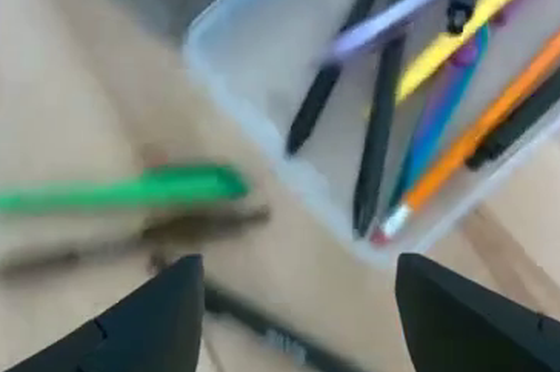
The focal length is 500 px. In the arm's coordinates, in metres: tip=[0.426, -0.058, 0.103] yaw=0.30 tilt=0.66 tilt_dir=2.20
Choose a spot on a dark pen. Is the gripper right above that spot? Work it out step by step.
Dark pen: at (316, 357)
Going straight down, the gripper lands at: (353, 306)
Offset right in the image ~ -0.016 m
Offset up in the image ~ -0.020 m
Image right, in the arm's axes = (cos(yaw), sin(yaw)) = (cos(0.30), sin(0.30)) = (0.955, 0.296)
Image up, in the arm's axes = (-sin(yaw), cos(yaw)) = (-0.296, 0.955)
Move = offset right * image right + offset up * image up = -0.016 * (0.955, 0.296) + (-0.020) * (-0.296, 0.955) = (-0.009, -0.024) m
Target = tip + move = (0.426, -0.058) + (-0.009, -0.024) = (0.417, -0.082) m
Distance to move = sqrt((-0.009)**2 + (-0.024)**2) = 0.026 m
Lined up (within 0.02 m)? 0.026 >= 0.02, so no
